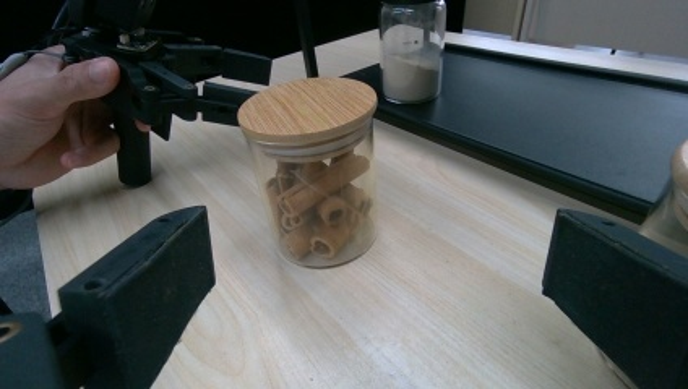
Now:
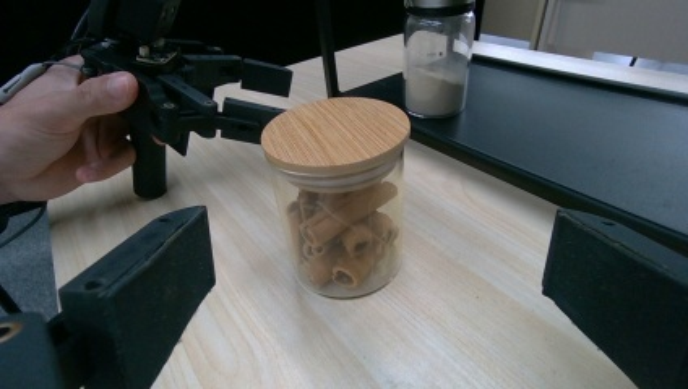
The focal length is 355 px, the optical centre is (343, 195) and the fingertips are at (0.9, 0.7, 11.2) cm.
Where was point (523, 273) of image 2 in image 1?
[489, 238]
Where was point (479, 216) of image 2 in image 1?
[451, 191]
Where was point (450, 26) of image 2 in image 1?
[422, 14]
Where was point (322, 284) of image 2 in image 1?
[301, 255]
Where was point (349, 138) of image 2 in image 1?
[320, 111]
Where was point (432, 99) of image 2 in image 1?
[408, 85]
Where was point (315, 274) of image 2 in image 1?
[294, 245]
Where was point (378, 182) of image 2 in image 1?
[350, 152]
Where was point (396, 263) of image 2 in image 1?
[372, 234]
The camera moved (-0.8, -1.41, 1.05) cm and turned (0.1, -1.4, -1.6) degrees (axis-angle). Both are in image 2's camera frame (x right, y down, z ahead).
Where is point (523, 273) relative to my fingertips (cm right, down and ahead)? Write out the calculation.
In image 1: (489, 238)
Lens distortion: small
Corrected for the turn = (489, 238) rotated by (-0.1, 1.4, 1.6) degrees = (498, 243)
Disparity in y = 243 - 273 = -30 px
Pixels from centre = 243 - 195 = 48 px
Depth = (focal length * move down - pixels from centre * move ahead) / disparity = (355 * (-1.41) - 48 * 1.05) / (-30) = (-500.55 - 50.4) / (-30) = -550.95 / (-30) = 18.4 cm
Right of the camera = (x - centre x) * depth / focal length = (523 - 343) * 18.4 / 355 = 9.3 cm
Down from the camera = (y - centre y) * depth / focal length = (273 - 195) * 18.4 / 355 = 4.0 cm
Offset = (right, down, depth) - fingertips = (9.3, 4.0, 18.4) - (0.9, 0.7, 11.2) = (8.4, 3.3, 7.2) cm
Is that point where the fingertips would close? no
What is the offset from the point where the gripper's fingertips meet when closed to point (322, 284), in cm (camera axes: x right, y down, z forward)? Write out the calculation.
In image 1: (301, 255)
Lens distortion: small
Corrected for the turn = (301, 255) rotated by (-0.1, 1.4, 1.6) degrees = (308, 254)
Disparity in y = 254 - 284 = -30 px
Pixels from centre = 254 - 195 = 59 px
Depth = (focal length * move down - pixels from centre * move ahead) / disparity = (355 * (-1.41) - 59 * 1.05) / (-30) = (-500.55 - 61.95) / (-30) = -562.5 / (-30) = 18.8 cm
Right of the camera = (x - centre x) * depth / focal length = (322 - 343) * 18.8 / 355 = -1.1 cm
Down from the camera = (y - centre y) * depth / focal length = (284 - 195) * 18.8 / 355 = 4.7 cm
Offset = (right, down, depth) - fingertips = (-1.1, 4.7, 18.8) - (0.9, 0.7, 11.2) = (-2.0, 4.0, 7.6) cm
Is that point where the fingertips would close? no
